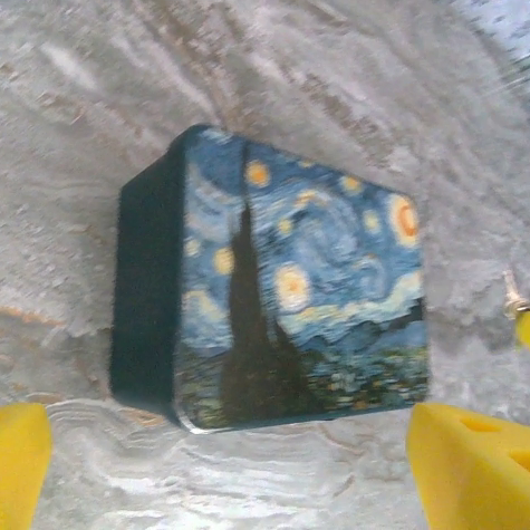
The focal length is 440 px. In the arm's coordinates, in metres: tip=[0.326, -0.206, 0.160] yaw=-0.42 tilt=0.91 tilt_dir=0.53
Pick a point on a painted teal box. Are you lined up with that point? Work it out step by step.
Painted teal box: pixel (269, 296)
Spot straight below the gripper: (47, 398)
Gap right in the image ≈ 0.072 m
Gap up in the image ≈ 0.044 m
Image right, in the arm's axes = (cos(yaw), sin(yaw)) = (cos(-0.42), sin(-0.42)) = (0.913, -0.408)
Image up, in the arm's axes = (-sin(yaw), cos(yaw)) = (0.408, 0.913)
Move = gap right * image right + gap up * image up = 0.072 * (0.913, -0.408) + 0.044 * (0.408, 0.913) = (0.084, 0.011) m
Goal = tip + move = (0.326, -0.206) + (0.084, 0.011) = (0.410, -0.195) m
Length of the move = sqrt(0.084^2 + 0.011^2) = 0.085 m
Lined up (within 0.02 m)? 0.085 >= 0.02, so no
